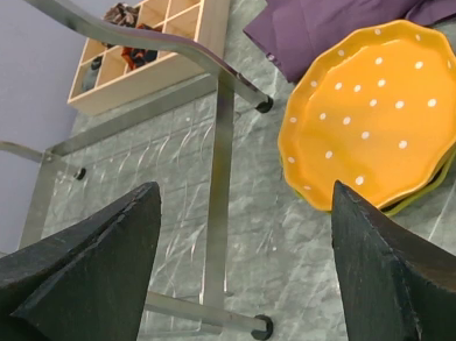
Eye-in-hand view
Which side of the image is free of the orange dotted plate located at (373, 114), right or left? left
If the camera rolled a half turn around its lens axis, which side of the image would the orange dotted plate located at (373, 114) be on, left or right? left
